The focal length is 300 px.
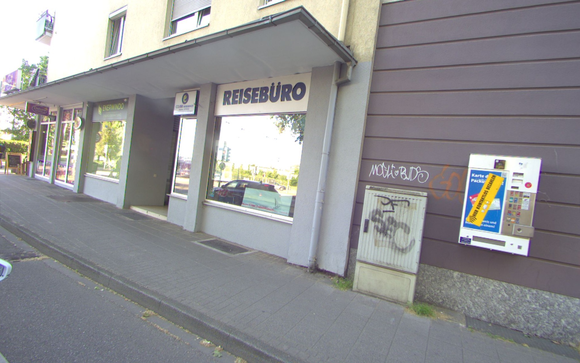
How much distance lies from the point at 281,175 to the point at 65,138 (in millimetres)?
9808

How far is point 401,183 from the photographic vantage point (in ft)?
13.5

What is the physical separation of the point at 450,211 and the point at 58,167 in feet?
48.1

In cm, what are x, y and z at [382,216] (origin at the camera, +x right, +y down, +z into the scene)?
(119, 33, 386)

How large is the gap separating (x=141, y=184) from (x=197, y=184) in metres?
3.30

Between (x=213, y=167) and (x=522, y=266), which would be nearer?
(x=522, y=266)

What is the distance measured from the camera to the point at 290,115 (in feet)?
17.5

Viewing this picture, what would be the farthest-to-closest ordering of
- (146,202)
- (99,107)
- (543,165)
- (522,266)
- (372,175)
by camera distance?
(99,107) > (146,202) > (372,175) > (522,266) > (543,165)

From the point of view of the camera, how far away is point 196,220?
647cm

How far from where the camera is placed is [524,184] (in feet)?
10.7

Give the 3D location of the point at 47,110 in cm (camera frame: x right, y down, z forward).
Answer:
(-993, -308, 1215)

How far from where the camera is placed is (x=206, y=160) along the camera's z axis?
21.2ft

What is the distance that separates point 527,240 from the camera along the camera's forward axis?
126 inches

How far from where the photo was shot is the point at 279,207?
553cm

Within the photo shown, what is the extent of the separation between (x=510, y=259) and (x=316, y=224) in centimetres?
244

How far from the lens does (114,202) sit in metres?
9.22

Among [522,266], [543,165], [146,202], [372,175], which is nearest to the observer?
[543,165]

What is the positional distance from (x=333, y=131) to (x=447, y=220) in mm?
1977

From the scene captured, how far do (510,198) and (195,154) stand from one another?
5704mm

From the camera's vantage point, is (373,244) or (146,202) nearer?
(373,244)

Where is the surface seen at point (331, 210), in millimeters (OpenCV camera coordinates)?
(604, 304, 4515)

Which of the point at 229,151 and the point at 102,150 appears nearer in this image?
the point at 229,151

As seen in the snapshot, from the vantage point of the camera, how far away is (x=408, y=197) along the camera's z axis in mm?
3717
